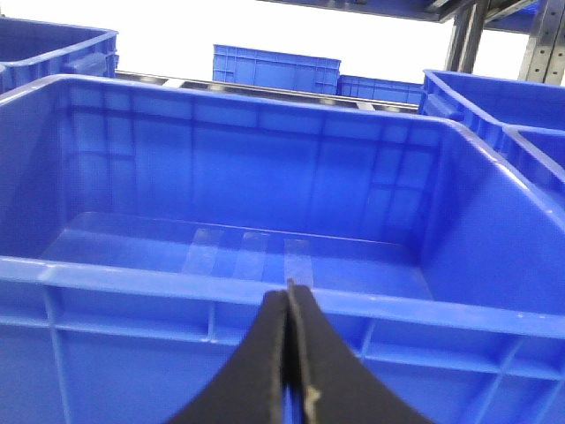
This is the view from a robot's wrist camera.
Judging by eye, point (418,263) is 498 millimetres from the camera.
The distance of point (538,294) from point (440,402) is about 123 millimetres.
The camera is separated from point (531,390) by 208 millimetres.
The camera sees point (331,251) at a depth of 505 millimetres.
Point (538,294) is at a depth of 288 millimetres.
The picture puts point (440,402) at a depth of 214 millimetres.
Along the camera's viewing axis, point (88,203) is 512 millimetres out.
